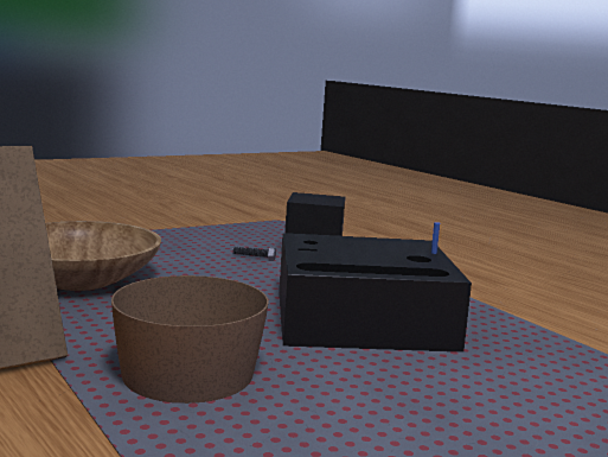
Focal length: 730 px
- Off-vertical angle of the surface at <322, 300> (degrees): 0
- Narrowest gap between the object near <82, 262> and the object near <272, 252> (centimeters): 9.3
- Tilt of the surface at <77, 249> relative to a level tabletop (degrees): 38
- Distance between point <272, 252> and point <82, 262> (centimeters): 20.7
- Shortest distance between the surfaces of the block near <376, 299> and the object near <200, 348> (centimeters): 3.0
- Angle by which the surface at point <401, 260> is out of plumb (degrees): 89
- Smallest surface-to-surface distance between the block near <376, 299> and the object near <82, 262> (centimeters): 10.0
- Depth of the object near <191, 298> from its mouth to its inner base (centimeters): 4.5
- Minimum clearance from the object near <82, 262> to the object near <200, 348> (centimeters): 9.1
